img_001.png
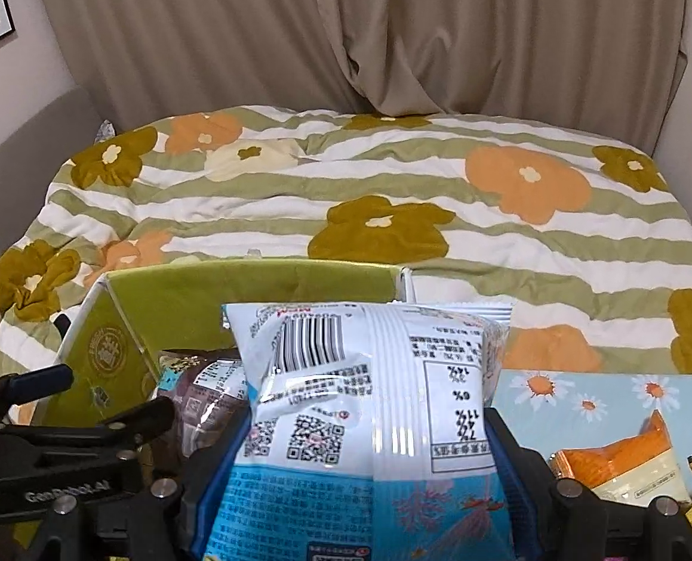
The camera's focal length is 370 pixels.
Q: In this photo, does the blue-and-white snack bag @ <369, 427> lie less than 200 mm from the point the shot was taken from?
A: yes
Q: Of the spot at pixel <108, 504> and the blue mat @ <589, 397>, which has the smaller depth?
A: spot at pixel <108, 504>
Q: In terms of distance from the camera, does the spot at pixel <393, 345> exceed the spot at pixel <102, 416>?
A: no
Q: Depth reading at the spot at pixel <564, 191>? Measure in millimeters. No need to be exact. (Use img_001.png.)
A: 699
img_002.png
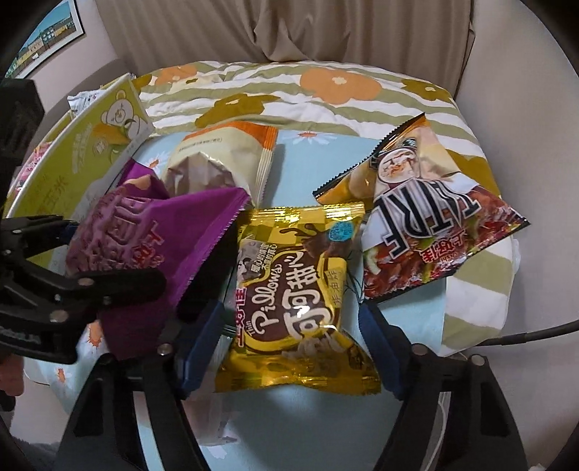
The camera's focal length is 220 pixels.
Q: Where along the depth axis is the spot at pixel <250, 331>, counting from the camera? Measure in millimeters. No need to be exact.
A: 92
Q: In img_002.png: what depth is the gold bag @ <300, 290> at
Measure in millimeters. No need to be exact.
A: 97
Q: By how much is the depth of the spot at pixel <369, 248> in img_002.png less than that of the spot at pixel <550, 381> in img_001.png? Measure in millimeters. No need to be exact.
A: 180
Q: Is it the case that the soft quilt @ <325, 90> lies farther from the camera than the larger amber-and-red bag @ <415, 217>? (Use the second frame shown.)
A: yes
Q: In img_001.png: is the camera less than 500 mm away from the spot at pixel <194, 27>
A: no
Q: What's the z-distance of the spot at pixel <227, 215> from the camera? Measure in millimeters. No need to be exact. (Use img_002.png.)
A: 133
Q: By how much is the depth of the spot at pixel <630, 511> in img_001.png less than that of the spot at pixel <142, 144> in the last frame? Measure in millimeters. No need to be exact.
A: 224
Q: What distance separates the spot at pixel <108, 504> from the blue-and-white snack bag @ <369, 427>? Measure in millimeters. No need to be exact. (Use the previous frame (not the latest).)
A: 69
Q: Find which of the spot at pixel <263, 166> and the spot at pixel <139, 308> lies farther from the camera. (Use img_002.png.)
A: spot at pixel <263, 166>
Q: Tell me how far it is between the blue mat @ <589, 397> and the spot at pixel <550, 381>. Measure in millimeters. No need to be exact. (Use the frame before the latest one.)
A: 43
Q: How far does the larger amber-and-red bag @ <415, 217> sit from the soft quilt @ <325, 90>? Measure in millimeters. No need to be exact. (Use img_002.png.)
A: 721
